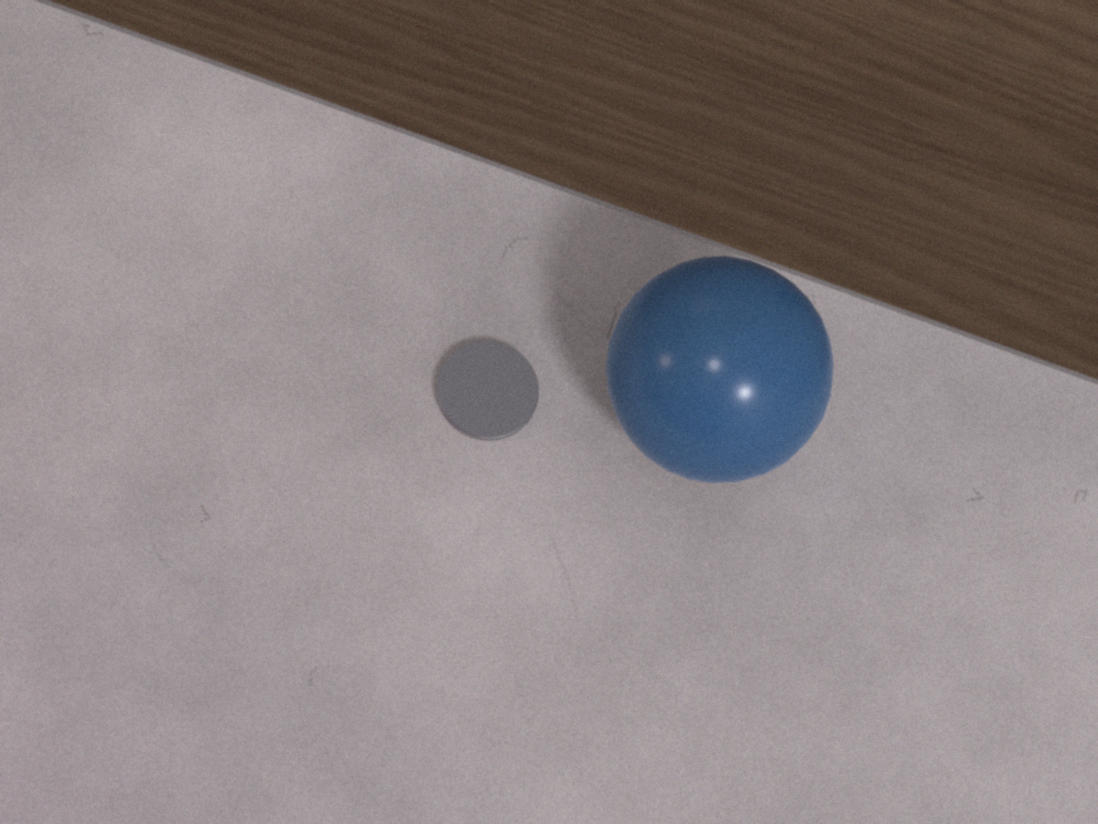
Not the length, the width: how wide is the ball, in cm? 4.2 cm
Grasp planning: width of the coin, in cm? 2.0 cm
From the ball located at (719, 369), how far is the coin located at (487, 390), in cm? 5.5 cm
